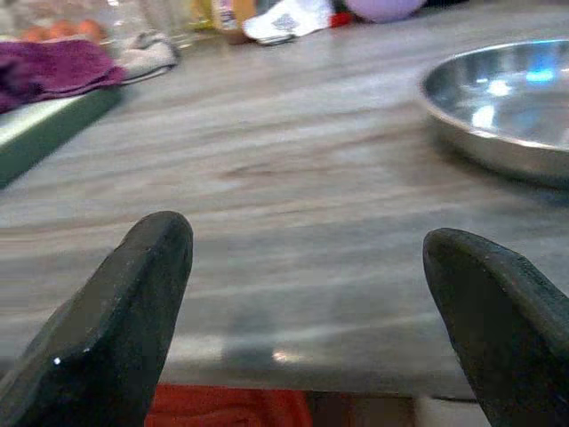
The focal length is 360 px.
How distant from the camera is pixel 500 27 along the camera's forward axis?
39.1 centimetres

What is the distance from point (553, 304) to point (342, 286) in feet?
0.27

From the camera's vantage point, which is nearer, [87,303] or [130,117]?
[87,303]

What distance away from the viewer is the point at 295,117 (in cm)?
27.5

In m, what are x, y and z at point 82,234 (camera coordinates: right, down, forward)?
(-0.112, 0.013, 0.196)

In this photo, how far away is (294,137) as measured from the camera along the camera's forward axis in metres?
0.25

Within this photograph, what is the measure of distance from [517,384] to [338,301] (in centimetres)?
7.2

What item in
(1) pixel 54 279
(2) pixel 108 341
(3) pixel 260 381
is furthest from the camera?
(1) pixel 54 279

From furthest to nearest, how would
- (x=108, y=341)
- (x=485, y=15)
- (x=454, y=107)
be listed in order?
1. (x=485, y=15)
2. (x=454, y=107)
3. (x=108, y=341)

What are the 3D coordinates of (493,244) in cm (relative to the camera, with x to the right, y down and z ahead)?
(4.7, 0.7, 8.0)

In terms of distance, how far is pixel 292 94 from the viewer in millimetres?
320

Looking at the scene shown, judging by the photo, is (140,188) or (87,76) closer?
(140,188)

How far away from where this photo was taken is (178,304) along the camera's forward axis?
0.09 meters

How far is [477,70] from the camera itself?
22.4 cm

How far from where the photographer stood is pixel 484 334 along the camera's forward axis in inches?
2.89

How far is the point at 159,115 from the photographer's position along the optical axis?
1.110ft

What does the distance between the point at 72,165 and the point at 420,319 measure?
0.27 metres

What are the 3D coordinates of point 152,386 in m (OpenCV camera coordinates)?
(-0.028, 0.037, 0.074)

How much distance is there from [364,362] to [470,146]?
0.352 ft

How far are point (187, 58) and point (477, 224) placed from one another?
0.49m

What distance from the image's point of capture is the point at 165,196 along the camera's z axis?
21.3 cm

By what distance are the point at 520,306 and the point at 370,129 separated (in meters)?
0.19
